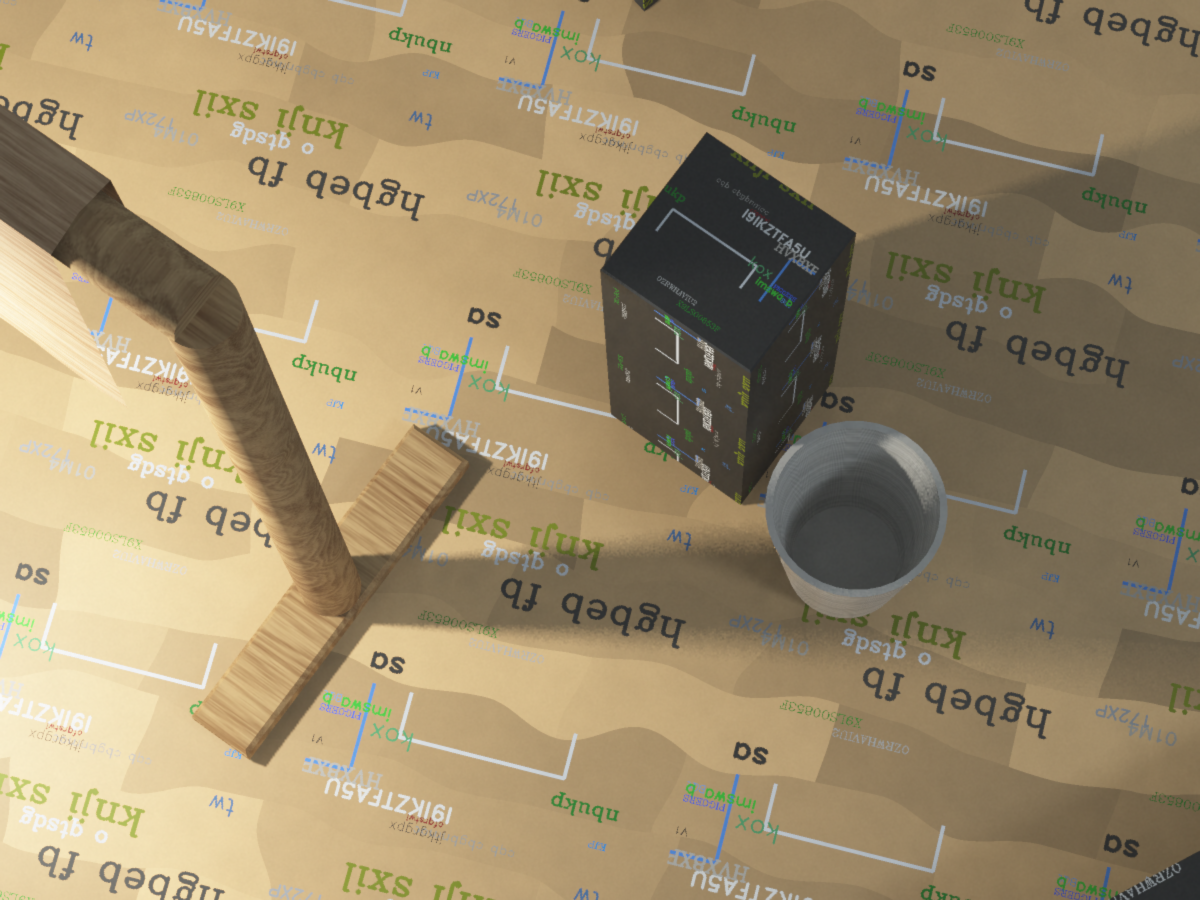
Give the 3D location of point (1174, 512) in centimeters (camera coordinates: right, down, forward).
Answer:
(25.1, 2.7, 137.8)

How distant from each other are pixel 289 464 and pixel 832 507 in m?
0.320

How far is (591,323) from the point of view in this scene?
1408 millimetres

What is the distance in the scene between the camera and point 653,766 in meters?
1.354

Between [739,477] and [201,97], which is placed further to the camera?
[201,97]

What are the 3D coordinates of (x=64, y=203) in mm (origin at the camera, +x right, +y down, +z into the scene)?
(-167, -77, 986)

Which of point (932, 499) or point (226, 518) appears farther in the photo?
point (226, 518)

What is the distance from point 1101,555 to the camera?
1.374m

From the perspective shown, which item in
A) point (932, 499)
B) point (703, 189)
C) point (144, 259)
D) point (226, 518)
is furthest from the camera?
point (226, 518)

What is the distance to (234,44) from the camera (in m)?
1.448

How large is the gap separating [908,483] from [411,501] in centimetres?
21.8

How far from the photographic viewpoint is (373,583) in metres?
1.367

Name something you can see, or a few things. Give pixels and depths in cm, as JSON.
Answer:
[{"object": "cup", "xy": [854, 515], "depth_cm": 137.7}]

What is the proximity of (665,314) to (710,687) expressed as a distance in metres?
0.225

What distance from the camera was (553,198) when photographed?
1.424 m

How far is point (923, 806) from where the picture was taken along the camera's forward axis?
4.418ft

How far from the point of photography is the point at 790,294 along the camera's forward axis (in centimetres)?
120.0

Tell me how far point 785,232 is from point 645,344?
8.3 cm
